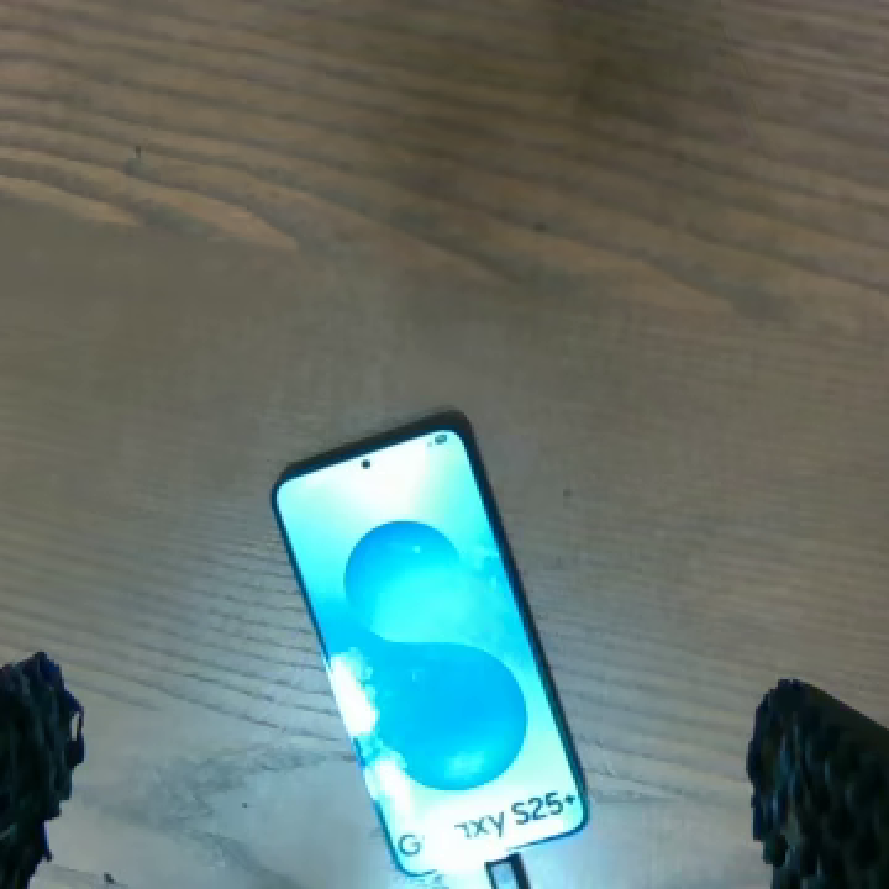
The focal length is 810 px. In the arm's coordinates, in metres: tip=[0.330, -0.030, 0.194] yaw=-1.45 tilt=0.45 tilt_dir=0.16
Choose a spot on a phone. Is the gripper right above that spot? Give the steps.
Phone: pixel (396, 544)
Where the gripper would land: (420, 533)
Gap right in the picture ≈ -0.009 m
Gap up in the picture ≈ -0.004 m
Picture right, in the arm's axes = (cos(yaw), sin(yaw)) = (cos(-1.45), sin(-1.45)) = (0.121, -0.993)
Picture up, in the arm's axes = (-sin(yaw), cos(yaw)) = (0.993, 0.121)
Move = gap right × picture right + gap up × picture up = -0.009 × (0.121, -0.993) + (-0.004) × (0.993, 0.121) = (-0.005, 0.008) m
Target = tip + move = (0.330, -0.030) + (-0.005, 0.008) = (0.325, -0.022) m
Distance to move = √((-0.005)² + 0.008²) = 0.009 m
Lined up (within 0.02 m)? 0.009 < 0.02, so yes
